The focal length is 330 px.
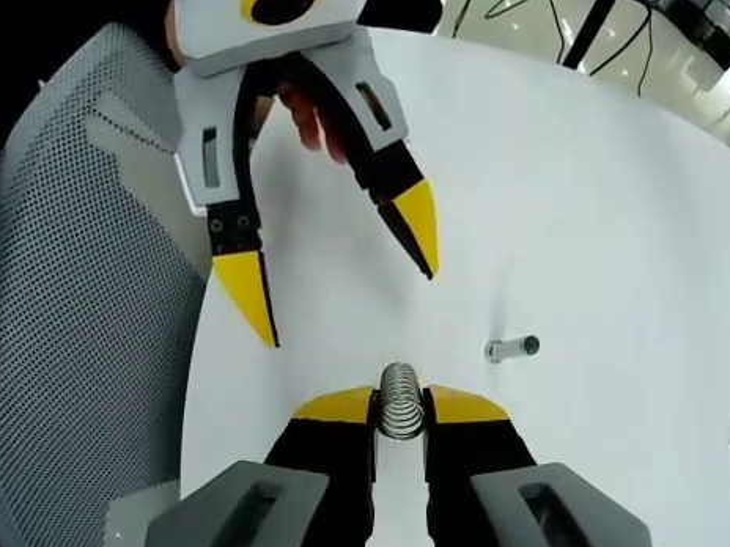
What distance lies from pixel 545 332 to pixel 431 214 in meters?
0.146

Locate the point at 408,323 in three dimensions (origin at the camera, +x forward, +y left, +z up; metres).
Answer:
(0.231, -0.030, -0.035)

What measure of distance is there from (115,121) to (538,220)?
0.337 meters

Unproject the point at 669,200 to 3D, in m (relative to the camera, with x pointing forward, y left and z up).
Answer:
(0.259, -0.351, 0.076)

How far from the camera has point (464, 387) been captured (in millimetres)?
216

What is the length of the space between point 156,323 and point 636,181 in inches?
19.01

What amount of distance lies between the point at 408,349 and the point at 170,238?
7.96 inches

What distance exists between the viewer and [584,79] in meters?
0.310

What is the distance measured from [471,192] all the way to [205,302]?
0.763 ft

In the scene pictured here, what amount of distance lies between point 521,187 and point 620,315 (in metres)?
0.146

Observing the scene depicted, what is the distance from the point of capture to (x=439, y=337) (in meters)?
0.228

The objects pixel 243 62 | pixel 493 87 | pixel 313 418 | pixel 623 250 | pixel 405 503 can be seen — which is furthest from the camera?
pixel 493 87

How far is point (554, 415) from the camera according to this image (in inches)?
8.10

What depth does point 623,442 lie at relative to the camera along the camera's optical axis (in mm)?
192

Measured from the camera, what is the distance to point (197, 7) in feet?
0.215

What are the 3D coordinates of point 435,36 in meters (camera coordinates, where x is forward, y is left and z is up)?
(0.326, -0.082, 0.288)

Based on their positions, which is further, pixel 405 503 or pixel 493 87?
pixel 493 87

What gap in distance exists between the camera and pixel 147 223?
21.3 centimetres

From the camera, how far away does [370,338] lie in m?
0.229

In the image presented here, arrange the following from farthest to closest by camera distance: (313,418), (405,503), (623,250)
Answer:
(623,250) > (405,503) > (313,418)

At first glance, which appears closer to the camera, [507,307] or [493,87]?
[507,307]

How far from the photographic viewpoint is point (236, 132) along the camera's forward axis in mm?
128

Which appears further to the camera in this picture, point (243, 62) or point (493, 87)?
point (493, 87)
